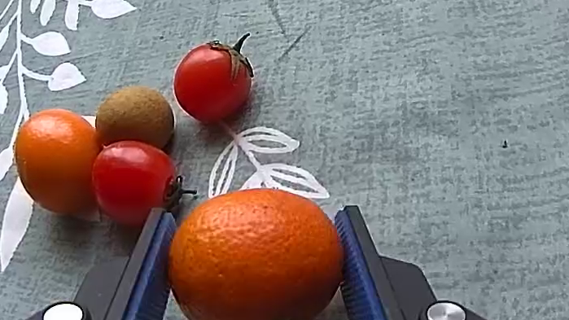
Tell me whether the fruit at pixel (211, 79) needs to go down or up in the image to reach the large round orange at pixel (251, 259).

down

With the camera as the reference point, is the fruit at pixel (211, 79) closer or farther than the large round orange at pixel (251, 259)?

farther

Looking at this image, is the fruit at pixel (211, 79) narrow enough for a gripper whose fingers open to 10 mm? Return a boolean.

False

